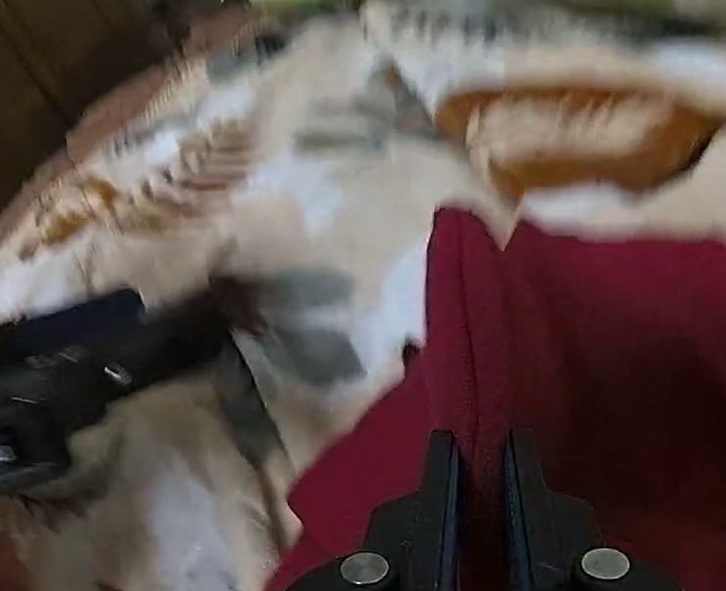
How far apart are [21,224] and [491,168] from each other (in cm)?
50.7

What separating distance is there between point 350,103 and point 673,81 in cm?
22.2

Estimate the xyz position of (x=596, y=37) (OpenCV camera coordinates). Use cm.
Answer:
(13.2, -15.3, 31.2)

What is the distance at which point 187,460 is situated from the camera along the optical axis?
25.7 cm

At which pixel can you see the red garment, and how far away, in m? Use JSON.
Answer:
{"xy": [658, 385], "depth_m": 0.156}

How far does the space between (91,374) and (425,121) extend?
26.2cm

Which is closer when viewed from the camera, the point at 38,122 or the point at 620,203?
the point at 620,203

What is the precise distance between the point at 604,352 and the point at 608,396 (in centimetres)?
1.4

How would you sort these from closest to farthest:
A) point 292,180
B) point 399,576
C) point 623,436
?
1. point 399,576
2. point 623,436
3. point 292,180

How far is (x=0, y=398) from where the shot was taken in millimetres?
127

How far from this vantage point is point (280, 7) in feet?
1.801

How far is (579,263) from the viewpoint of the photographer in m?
0.191

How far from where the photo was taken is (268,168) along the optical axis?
397 mm

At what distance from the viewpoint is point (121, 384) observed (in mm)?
144

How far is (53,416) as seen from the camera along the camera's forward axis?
0.124m

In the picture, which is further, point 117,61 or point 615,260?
point 117,61

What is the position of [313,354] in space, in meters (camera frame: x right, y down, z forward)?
(-0.022, 0.026, 0.269)

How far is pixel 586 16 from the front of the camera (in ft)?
1.095
